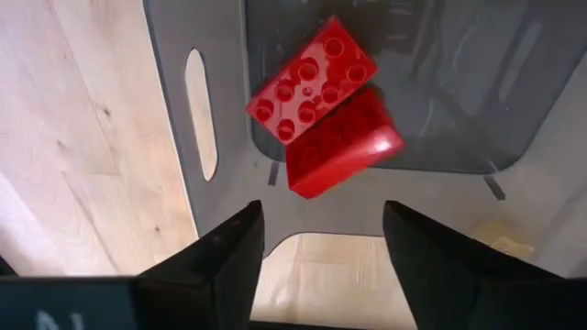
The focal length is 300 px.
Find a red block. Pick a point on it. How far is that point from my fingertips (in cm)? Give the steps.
Where the fingertips would meet: at (323, 219), depth: about 11.0 cm
Red block: at (326, 72), depth: about 14.1 cm
Forward = object depth - fingertip depth = 14.1 - 11.0 = 3.1 cm
Right of the fingertips: about 0.5 cm
Down from the fingertips: about -6.4 cm
Distance = sqrt(forward^2 + right^2 + down^2) = sqrt(3.1^2 + 0.5^2 + (-6.4)^2) = 7.1 cm
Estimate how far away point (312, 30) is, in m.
0.15
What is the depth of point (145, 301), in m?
0.04
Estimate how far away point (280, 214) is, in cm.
22.8
